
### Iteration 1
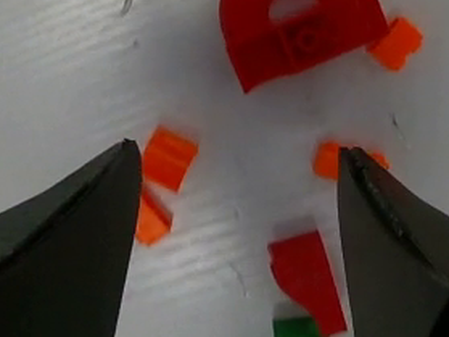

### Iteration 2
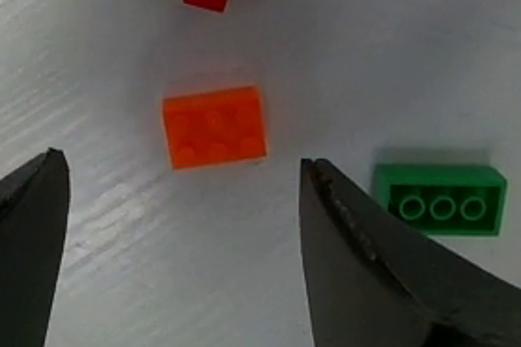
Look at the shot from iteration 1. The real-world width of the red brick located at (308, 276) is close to 1.7 cm.
